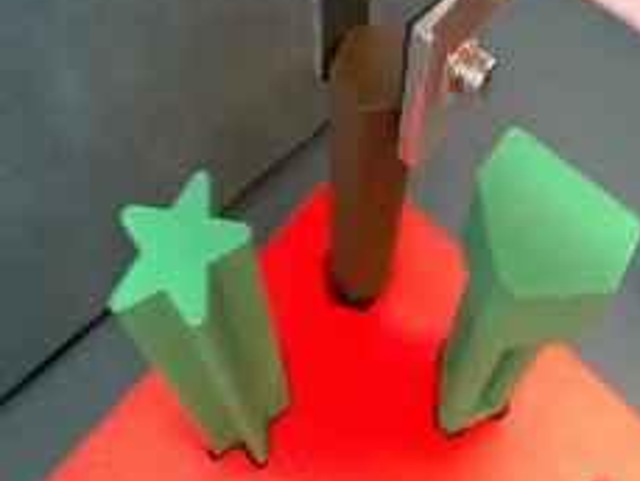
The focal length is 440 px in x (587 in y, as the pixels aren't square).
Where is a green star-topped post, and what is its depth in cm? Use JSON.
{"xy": [191, 300], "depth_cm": 10.5}
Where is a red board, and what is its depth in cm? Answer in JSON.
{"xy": [359, 437], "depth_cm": 18.6}
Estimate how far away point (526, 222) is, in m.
0.115
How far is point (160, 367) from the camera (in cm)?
12.4
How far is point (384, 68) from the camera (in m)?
0.151
